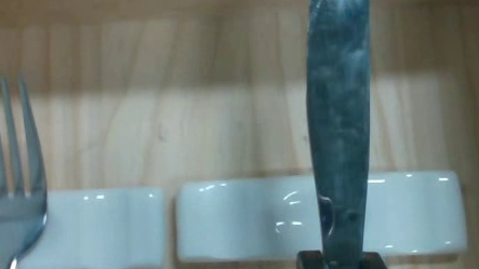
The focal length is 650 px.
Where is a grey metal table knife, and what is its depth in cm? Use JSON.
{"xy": [337, 76], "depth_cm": 17.0}
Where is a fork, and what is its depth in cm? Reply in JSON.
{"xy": [9, 214], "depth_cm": 25.5}
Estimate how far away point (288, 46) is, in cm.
28.7
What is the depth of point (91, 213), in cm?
25.8
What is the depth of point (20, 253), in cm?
25.3
